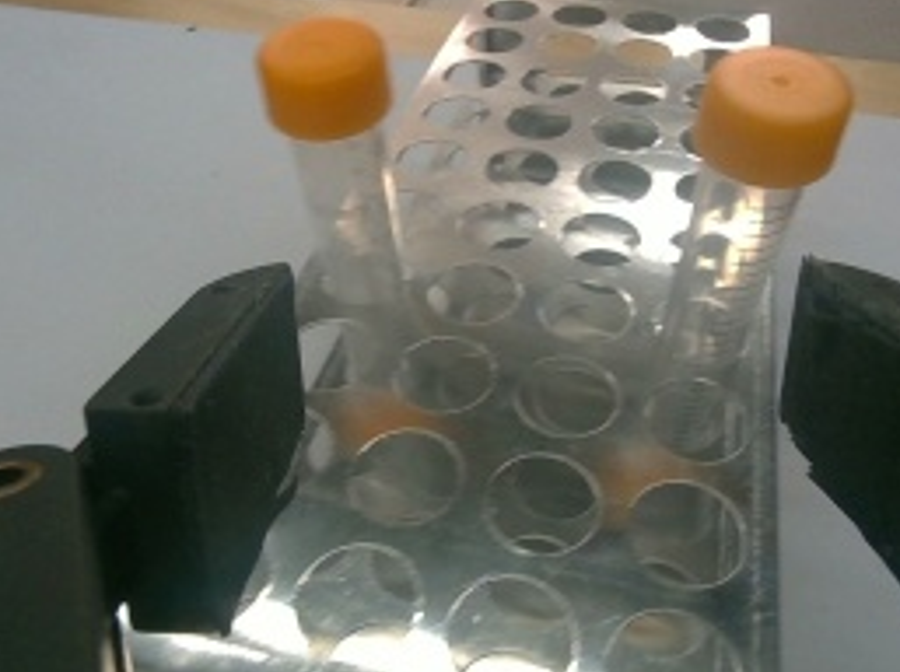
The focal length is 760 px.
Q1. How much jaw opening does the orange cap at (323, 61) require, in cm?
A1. approximately 2.0 cm

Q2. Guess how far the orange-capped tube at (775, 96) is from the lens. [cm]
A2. approximately 10.8 cm

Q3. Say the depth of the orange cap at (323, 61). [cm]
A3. approximately 12.0 cm

